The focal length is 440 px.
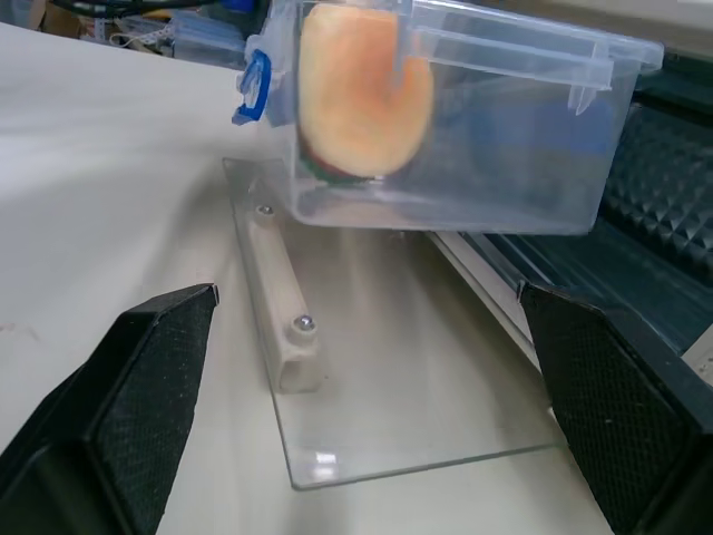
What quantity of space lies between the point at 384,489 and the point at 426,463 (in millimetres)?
24

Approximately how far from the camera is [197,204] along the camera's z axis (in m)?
0.308

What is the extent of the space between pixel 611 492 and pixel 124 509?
0.074 meters

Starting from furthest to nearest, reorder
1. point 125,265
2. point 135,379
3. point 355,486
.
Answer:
point 125,265
point 355,486
point 135,379

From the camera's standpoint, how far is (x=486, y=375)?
233mm

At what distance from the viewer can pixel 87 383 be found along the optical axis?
0.198ft

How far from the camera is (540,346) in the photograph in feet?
0.305

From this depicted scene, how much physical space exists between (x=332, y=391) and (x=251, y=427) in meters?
0.040

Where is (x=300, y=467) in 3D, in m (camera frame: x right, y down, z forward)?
(-0.019, 0.075, 0.163)

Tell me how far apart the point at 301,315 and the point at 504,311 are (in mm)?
110

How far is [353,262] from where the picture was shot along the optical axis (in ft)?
0.969

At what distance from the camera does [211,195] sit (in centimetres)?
32.2

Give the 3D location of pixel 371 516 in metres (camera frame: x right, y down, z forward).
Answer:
(0.007, 0.088, 0.154)

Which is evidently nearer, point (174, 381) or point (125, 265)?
point (174, 381)

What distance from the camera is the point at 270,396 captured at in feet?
0.613

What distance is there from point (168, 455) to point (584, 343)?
0.074m

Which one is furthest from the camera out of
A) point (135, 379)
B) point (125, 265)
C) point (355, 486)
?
point (125, 265)

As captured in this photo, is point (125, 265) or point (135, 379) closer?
point (135, 379)

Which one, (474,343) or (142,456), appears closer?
(142,456)

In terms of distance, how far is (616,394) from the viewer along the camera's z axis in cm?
6.8

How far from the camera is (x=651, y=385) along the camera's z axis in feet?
0.202

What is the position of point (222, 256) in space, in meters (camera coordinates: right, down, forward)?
(-0.077, -0.006, 0.266)

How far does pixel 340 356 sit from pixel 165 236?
0.134 meters
